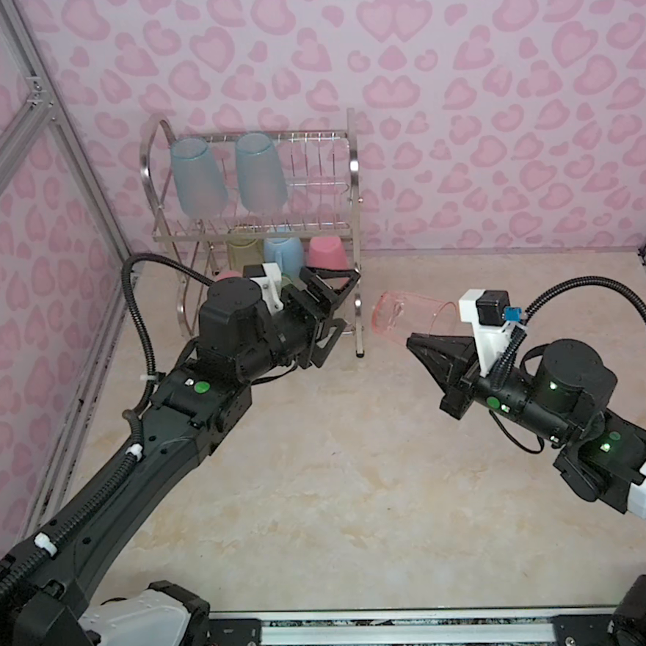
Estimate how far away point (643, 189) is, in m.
1.138
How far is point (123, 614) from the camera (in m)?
0.546
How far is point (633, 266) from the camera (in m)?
1.217
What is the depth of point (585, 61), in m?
0.943
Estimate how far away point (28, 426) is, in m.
0.926
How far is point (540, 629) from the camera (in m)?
0.772
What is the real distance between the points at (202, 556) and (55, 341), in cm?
48.5
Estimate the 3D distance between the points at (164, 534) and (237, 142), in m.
0.619
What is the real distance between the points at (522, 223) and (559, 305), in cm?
67.9
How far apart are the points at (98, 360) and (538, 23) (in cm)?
102.0
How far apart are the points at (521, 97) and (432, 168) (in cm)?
20.9
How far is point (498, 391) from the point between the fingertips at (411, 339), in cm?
12.6
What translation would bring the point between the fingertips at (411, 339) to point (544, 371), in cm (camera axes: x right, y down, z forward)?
11.8, 2.2, -13.8
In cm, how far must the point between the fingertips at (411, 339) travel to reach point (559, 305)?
18.5
